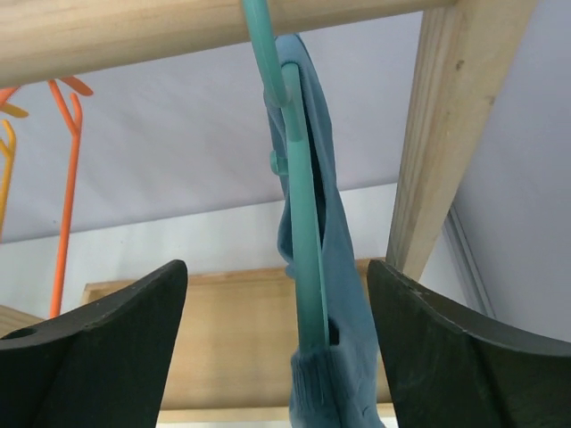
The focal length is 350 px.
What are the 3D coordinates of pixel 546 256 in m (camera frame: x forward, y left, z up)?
(0.419, -0.317, -0.048)

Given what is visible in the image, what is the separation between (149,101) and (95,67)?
443 millimetres

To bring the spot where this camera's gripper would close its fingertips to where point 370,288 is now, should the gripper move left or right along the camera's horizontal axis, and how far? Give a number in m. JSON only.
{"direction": "right", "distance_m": 0.039}

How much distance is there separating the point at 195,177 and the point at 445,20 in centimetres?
61.1

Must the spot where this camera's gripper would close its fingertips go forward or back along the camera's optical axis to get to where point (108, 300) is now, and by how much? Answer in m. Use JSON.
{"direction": "back", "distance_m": 0.054}

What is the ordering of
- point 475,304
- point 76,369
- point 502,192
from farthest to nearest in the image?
point 475,304, point 502,192, point 76,369

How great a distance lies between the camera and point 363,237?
675 millimetres

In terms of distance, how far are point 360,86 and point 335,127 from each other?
8.5cm

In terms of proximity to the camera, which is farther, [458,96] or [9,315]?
[9,315]

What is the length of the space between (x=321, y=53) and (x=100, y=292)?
57.5 centimetres

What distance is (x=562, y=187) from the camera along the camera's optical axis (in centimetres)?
37.7

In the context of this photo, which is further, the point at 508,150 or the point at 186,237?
the point at 186,237

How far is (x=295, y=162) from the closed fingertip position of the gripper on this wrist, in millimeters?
47

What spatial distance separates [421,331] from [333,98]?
0.500 meters

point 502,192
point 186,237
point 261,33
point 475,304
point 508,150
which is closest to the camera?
point 261,33

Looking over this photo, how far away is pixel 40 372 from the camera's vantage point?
5.8 centimetres

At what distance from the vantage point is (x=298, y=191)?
0.153 meters

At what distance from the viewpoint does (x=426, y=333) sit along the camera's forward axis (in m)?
0.090

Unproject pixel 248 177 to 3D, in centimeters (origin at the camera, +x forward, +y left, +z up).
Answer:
(69.4, 7.3, 7.8)

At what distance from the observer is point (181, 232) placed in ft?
2.480

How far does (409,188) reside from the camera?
0.204 m

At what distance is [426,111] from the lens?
152 mm

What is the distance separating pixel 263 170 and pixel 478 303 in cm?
44.7

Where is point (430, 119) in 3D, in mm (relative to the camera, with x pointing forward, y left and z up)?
(148, -62, 41)

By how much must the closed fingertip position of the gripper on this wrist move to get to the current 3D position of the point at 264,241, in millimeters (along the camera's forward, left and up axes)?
(560, 39, -29)

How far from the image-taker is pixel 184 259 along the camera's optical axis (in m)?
0.719

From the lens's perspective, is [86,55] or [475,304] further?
[475,304]
